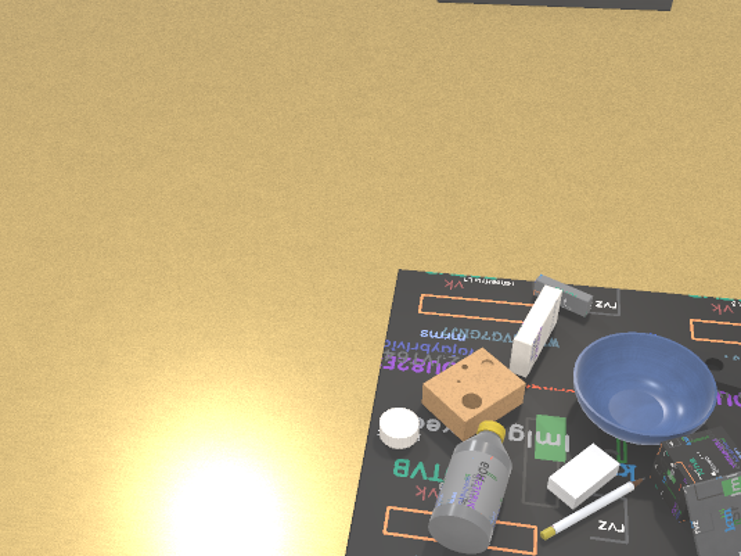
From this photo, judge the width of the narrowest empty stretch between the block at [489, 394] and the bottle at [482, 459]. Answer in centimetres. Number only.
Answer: 1.2
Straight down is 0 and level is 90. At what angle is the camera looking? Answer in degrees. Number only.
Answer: 47
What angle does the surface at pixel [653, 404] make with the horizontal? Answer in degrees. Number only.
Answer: 1
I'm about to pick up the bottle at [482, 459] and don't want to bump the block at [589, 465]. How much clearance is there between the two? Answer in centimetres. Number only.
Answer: 4.1
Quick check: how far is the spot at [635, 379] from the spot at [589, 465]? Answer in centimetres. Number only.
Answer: 15.5
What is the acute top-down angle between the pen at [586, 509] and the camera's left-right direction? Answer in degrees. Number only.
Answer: 33
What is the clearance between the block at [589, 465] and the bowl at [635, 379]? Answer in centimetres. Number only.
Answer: 1.9
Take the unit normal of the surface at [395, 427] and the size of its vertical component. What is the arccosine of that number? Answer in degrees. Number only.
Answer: 0
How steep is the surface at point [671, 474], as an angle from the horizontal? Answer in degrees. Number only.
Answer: 90
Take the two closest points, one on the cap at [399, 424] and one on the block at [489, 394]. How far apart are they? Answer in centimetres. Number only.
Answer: 2.7
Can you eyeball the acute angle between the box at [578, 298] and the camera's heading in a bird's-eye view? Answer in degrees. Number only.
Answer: 55
